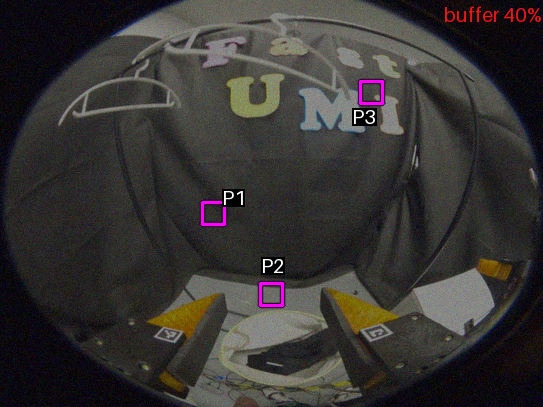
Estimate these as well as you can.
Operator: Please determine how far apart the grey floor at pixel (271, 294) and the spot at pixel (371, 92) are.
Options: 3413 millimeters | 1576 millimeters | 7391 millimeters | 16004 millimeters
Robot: 1576 millimeters
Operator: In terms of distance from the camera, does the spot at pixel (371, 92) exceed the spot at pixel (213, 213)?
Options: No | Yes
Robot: No
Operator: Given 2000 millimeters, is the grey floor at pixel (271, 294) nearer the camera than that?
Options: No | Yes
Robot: Yes
